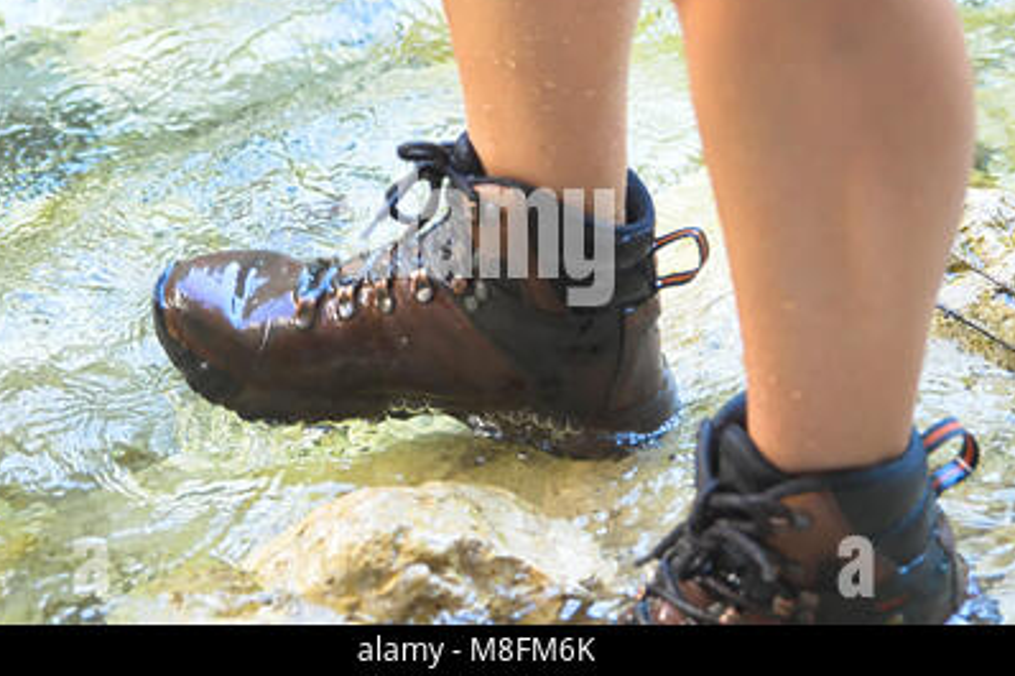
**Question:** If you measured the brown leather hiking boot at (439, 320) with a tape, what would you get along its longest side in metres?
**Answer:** 0.270 m

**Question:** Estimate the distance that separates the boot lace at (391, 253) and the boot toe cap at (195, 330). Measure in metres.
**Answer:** 0.125 m

